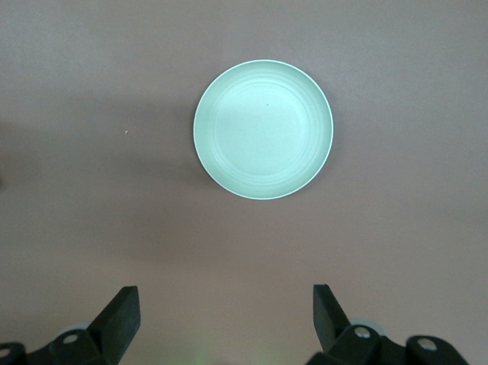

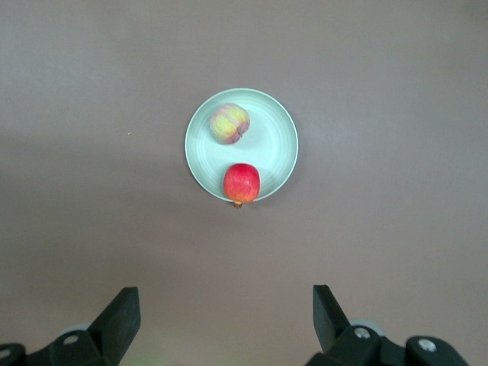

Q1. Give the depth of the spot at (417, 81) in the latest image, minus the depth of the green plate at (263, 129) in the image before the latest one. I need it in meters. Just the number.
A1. 0.087

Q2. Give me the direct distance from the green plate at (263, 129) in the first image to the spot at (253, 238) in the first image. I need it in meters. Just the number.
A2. 0.206

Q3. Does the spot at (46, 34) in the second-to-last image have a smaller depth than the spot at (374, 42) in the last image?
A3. yes

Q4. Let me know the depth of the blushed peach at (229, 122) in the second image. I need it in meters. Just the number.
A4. 0.538

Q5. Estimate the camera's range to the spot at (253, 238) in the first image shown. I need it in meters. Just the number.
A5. 0.557

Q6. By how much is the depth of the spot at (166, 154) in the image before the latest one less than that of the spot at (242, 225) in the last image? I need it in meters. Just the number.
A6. 0.110

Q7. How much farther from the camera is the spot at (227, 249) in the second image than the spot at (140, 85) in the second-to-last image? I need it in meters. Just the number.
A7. 0.148

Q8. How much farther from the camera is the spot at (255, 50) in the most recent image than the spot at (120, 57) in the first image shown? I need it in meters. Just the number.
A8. 0.106

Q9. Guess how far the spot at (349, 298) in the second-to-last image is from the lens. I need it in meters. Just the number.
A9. 0.579

